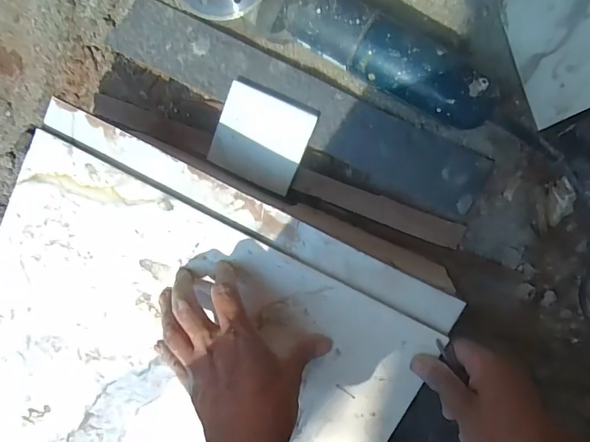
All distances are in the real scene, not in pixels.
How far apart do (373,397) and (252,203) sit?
0.202m

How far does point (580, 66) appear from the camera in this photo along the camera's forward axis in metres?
0.384

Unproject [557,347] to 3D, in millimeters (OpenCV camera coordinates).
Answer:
(263, 127, 444)

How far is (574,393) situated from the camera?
1.473 feet

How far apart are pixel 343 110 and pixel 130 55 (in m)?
0.226

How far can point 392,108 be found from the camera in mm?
421

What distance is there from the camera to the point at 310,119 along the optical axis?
0.426 metres

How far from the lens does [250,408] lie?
29.9 centimetres

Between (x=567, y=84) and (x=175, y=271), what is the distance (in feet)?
1.253

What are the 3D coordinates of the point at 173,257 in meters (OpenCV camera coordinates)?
(-0.106, 0.032, 0.389)

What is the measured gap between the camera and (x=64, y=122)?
15.35 inches

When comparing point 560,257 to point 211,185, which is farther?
point 560,257

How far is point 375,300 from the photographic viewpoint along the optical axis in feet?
1.255

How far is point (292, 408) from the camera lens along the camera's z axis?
323mm

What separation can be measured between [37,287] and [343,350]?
0.287 metres

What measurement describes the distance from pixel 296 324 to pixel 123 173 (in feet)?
0.657

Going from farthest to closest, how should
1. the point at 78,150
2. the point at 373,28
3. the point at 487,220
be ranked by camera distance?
the point at 487,220
the point at 78,150
the point at 373,28

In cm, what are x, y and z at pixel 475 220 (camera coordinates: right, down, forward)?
(17.5, 0.0, 43.0)

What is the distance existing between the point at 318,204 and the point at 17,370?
1.087ft

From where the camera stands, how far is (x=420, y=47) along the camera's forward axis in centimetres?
35.0

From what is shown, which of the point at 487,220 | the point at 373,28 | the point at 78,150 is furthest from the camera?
the point at 487,220

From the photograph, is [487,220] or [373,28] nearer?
[373,28]

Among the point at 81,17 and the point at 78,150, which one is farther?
the point at 81,17
